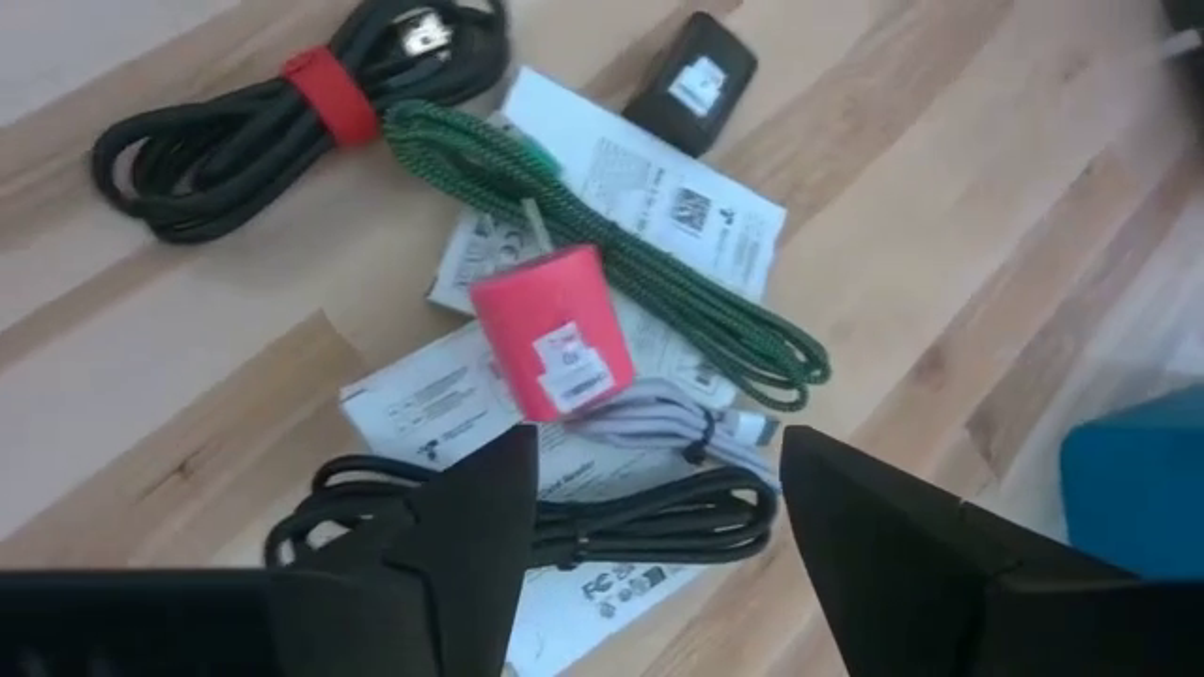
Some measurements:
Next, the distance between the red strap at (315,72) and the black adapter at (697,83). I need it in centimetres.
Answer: 11.8
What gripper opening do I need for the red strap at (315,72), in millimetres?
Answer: 13
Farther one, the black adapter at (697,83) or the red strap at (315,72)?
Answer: black adapter
